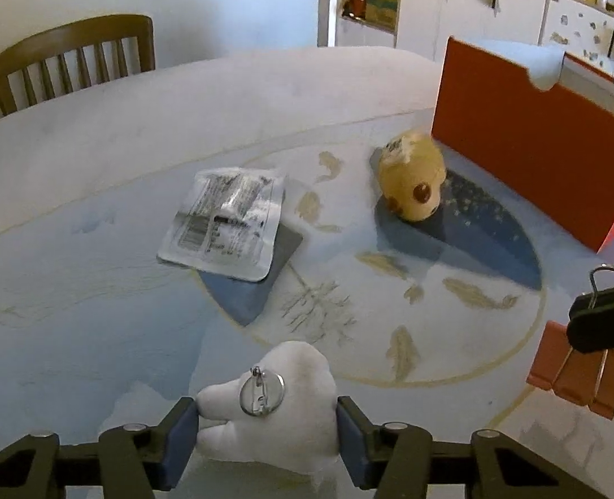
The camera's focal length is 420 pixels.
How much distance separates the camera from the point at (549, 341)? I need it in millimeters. Around 172 mm.
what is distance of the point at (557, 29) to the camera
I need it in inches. Approximately 63.9 in.
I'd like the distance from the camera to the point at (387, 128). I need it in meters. Around 0.423 m.
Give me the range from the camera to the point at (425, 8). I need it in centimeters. I'd estimate 225.2 cm.
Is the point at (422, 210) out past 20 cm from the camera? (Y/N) Y.
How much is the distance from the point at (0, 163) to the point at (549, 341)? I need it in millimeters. Around 485 mm, point to point.
